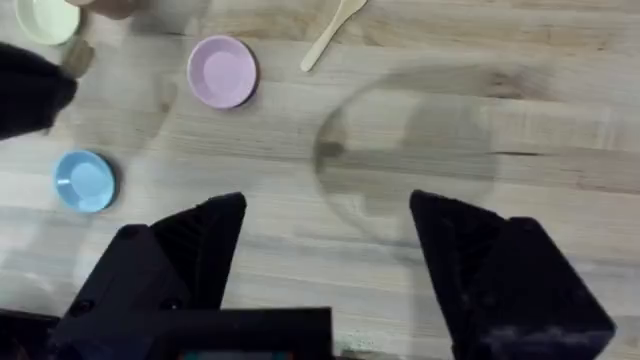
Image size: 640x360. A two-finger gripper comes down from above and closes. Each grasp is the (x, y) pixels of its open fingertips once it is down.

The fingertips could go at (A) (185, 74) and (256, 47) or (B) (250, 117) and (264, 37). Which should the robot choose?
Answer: A

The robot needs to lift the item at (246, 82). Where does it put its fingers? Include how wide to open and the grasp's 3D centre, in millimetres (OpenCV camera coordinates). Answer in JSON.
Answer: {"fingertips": [[217, 112], [233, 33]], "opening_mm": 90, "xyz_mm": [-113, -116, 416]}

